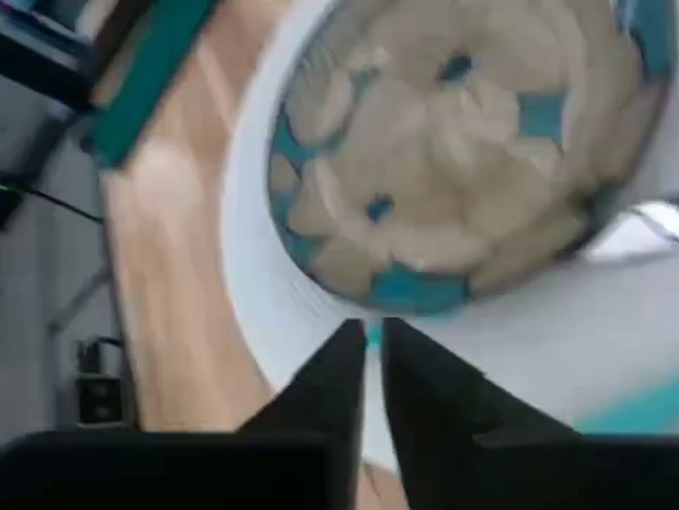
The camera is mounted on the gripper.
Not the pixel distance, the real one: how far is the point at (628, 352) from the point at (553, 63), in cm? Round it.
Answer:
My estimate is 13 centimetres.
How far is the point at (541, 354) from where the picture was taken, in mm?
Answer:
The depth is 193 millimetres.
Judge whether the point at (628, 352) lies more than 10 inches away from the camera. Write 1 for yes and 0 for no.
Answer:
0
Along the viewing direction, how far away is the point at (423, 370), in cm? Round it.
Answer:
8 centimetres from the camera.
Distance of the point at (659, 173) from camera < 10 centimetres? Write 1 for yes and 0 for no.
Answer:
0
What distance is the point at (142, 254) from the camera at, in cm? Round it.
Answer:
42 centimetres or so.
